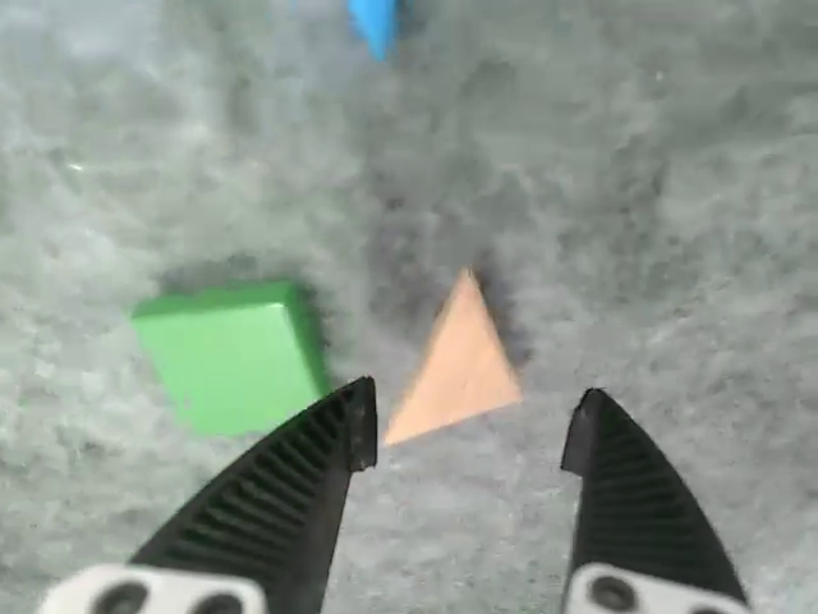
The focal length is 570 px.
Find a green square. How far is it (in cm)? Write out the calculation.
Location: (231, 352)
Edges: (158, 374), (322, 344)
Span in pixels = √((322 − 158)² + (374 − 344)²) = 167 px
True span ≈ 3.6 cm
Depth = focal length × true span / span in pixels = 570 × 3.6 / 167 = 12.3 cm
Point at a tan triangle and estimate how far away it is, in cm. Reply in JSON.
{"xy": [454, 365], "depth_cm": 13.0}
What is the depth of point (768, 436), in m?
0.149
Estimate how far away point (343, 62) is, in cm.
10.2
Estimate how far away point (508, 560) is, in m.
0.174
